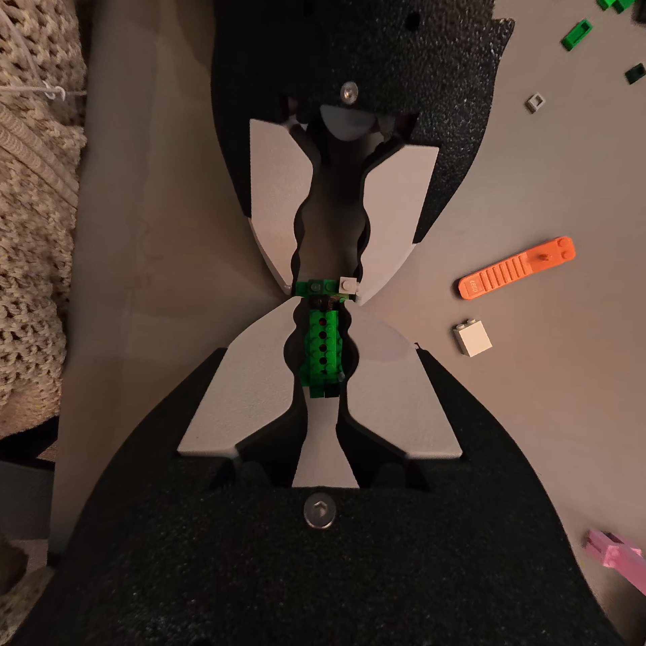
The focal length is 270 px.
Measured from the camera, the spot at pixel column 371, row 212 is 12.1 centimeters away.
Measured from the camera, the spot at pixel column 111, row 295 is 17.6 centimeters away.
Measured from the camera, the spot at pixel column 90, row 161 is 16.7 centimeters away.
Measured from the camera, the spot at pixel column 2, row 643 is 13.9 centimeters away.
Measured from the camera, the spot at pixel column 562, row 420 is 19.2 centimeters away.
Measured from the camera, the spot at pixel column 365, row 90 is 8.9 centimeters away.
